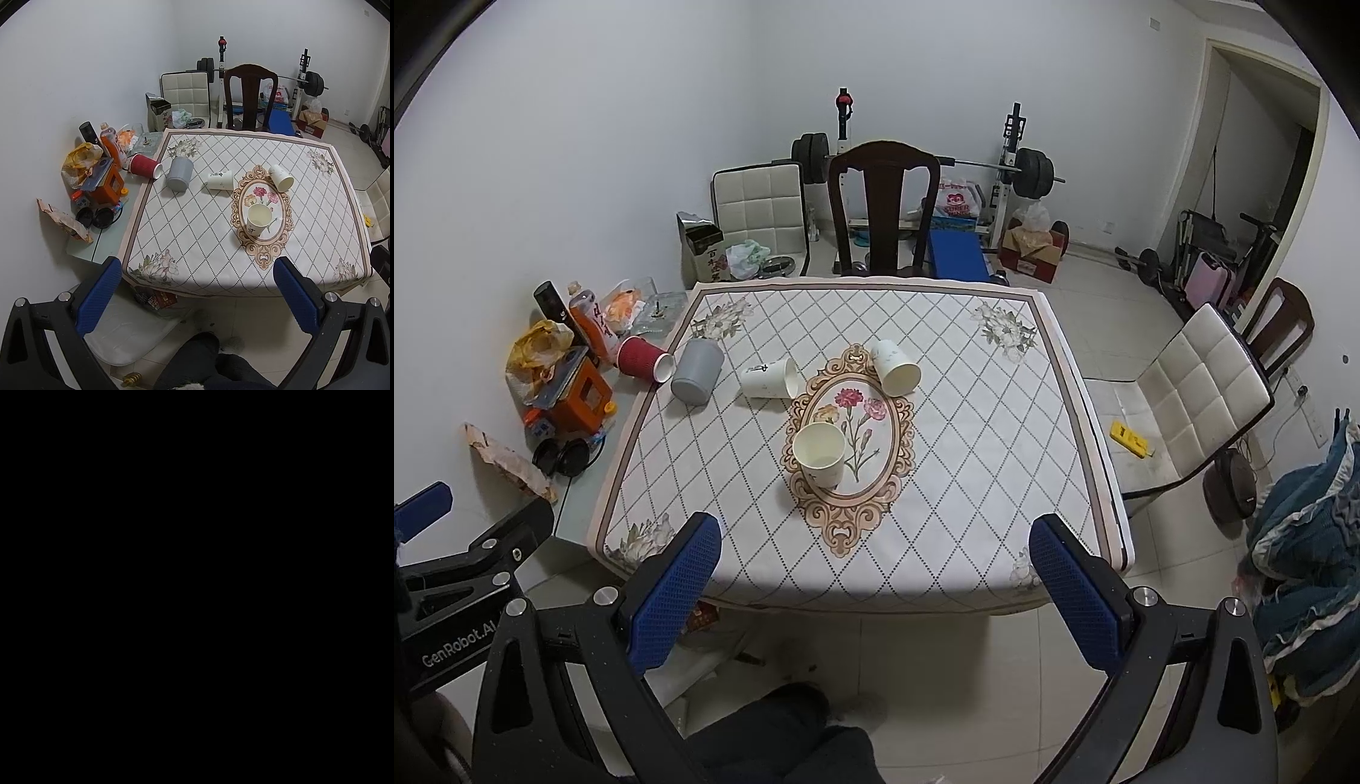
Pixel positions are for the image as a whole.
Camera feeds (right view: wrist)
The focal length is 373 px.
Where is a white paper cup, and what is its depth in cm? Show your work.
Position in the image: (818, 454)
Endpoints: (800, 467), (846, 444)
Apparent span = √((846 − 800)² + (467 − 444)²) = 51 px
True span ≈ 7.0 cm
Distance = focal length × true span ÷ apparent span = 373 × 7.0 ÷ 51 = 51.2 cm
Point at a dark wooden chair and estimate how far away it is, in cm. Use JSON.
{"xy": [885, 205], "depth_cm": 126.3}
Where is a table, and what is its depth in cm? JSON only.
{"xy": [974, 458], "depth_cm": 58.7}
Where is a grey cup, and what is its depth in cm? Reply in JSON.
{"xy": [698, 370], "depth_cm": 61.4}
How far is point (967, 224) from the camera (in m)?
1.989
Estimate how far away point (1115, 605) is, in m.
0.066
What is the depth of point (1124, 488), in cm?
85.0
